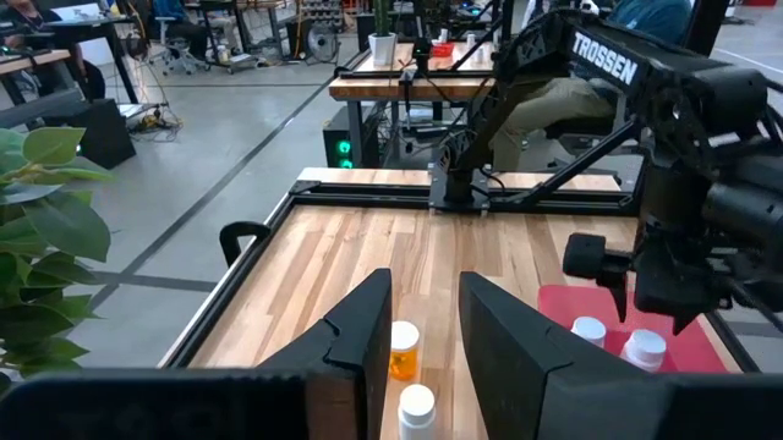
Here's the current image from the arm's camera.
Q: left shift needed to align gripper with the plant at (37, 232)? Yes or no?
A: Yes
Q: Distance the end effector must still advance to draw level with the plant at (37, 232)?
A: 5.6 centimetres
